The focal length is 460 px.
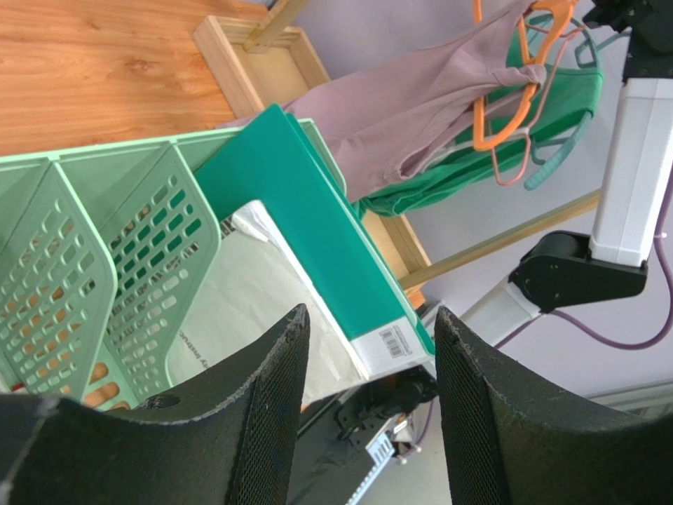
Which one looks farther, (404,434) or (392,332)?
(404,434)

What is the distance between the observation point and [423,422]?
2.631ft

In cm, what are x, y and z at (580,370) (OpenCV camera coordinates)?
(47.6, 23.1, 84.6)

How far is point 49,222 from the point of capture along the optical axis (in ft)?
0.998

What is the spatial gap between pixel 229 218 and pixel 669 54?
0.395 meters

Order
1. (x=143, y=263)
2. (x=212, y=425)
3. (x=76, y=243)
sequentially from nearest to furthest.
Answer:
1. (x=212, y=425)
2. (x=76, y=243)
3. (x=143, y=263)

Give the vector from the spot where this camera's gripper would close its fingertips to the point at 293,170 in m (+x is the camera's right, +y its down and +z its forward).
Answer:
(-0.046, -0.088, 0.227)

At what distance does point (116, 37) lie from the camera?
26.83 inches

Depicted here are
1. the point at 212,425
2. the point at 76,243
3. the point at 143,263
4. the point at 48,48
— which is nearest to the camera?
the point at 212,425

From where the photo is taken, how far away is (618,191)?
0.418 m

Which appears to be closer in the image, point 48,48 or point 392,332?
point 392,332

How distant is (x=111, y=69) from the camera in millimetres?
655

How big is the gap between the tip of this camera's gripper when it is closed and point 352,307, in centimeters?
24.0

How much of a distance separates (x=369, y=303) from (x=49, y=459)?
348 mm

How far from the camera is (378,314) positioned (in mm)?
379

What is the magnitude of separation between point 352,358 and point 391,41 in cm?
69.8

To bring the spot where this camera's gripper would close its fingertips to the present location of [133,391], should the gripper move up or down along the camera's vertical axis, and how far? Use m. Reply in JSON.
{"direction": "down", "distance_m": 0.128}

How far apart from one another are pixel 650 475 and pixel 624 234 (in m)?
0.469

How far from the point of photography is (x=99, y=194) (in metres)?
0.365

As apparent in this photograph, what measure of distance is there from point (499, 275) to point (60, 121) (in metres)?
0.765

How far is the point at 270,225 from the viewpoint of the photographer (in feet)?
1.276

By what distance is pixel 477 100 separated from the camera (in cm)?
56.3

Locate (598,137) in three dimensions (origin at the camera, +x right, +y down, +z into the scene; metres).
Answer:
(0.428, -0.188, 0.709)

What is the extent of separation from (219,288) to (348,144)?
32.5 centimetres

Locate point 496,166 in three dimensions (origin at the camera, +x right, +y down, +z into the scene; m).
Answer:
(0.196, -0.105, 0.542)

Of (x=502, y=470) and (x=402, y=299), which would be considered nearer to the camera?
(x=502, y=470)

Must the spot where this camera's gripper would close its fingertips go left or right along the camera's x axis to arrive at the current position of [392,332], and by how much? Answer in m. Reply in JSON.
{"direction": "right", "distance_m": 0.035}
